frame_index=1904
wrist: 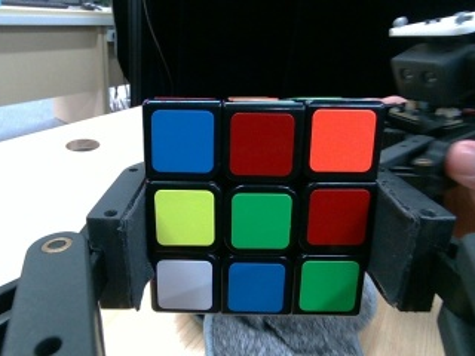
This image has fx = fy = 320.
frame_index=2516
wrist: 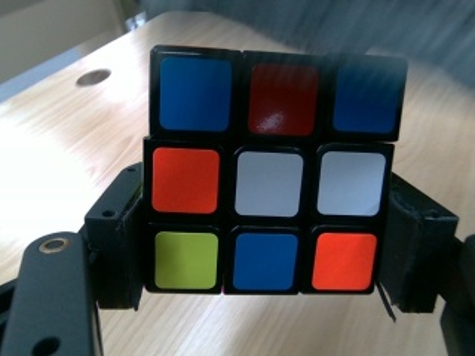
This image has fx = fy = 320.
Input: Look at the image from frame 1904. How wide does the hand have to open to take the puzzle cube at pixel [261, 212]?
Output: 2.4 in
